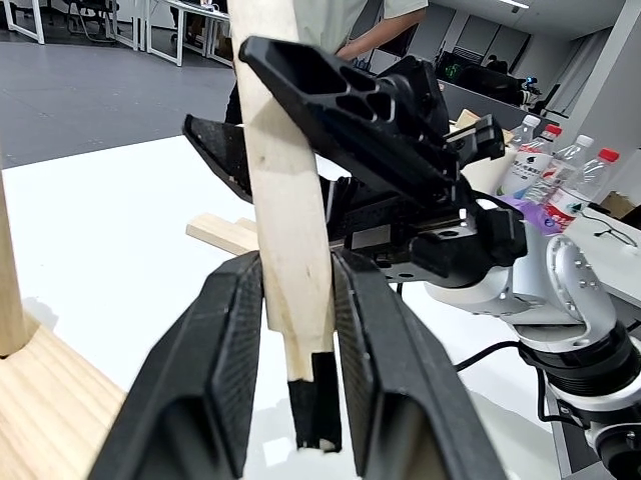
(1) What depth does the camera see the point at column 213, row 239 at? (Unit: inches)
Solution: 15.5 inches
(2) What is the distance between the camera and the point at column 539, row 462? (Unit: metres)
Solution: 0.279 metres
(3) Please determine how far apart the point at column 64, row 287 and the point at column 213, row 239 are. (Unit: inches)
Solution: 6.2 inches
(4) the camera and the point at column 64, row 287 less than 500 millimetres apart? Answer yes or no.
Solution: Yes
